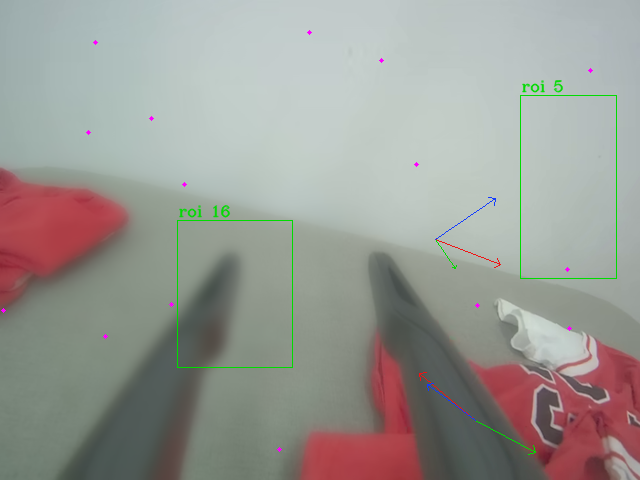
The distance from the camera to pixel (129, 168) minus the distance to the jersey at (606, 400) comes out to 31.2 centimeters.
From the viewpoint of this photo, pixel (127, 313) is 22.8 centimeters away.
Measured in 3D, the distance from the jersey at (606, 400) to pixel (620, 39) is 63.7 centimeters.
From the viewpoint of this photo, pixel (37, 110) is 51.1 centimeters away.
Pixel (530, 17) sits 53.6 centimeters from the camera.
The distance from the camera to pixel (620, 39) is 56.1 centimeters.
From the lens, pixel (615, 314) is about 57.5 centimeters away.
